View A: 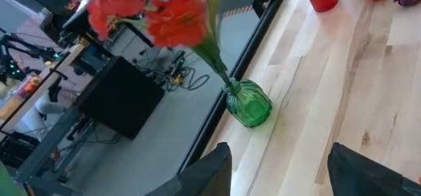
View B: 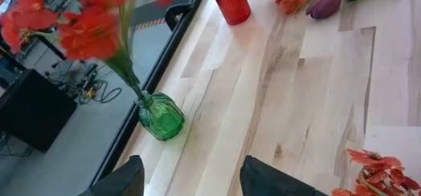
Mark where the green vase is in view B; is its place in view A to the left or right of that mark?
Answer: right
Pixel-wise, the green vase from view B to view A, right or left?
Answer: right
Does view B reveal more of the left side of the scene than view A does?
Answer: no
